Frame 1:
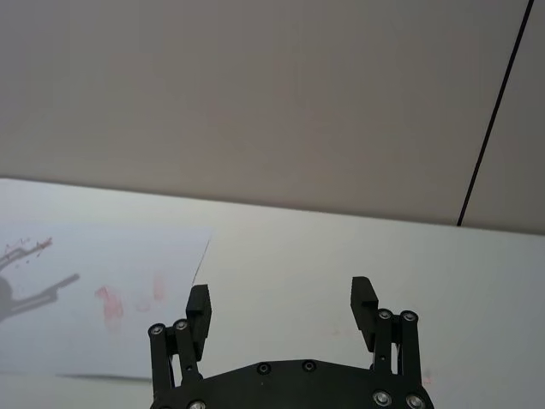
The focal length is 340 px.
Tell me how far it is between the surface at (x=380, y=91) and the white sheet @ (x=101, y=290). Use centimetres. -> 37.4
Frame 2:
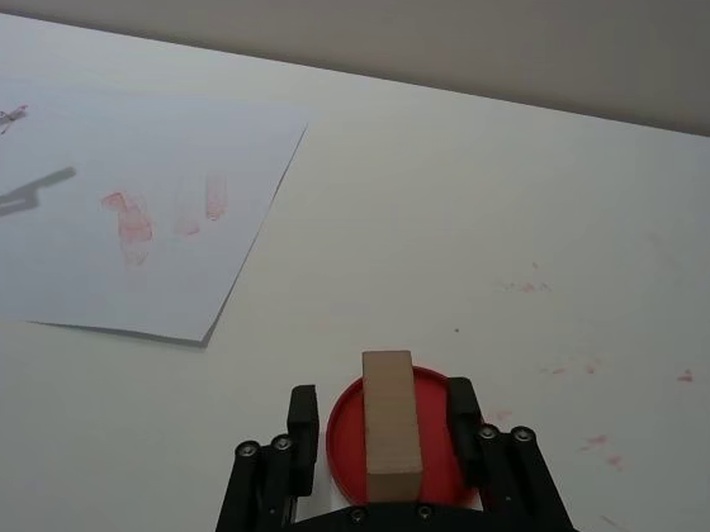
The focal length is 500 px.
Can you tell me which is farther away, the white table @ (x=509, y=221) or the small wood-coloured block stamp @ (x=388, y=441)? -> white table
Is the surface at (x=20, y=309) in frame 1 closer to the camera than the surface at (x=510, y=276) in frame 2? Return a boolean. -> False
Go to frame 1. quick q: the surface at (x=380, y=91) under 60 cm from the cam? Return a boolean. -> True
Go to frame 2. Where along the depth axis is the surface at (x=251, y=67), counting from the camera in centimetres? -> 40.1
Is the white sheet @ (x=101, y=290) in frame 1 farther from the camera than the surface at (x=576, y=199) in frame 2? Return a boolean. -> True
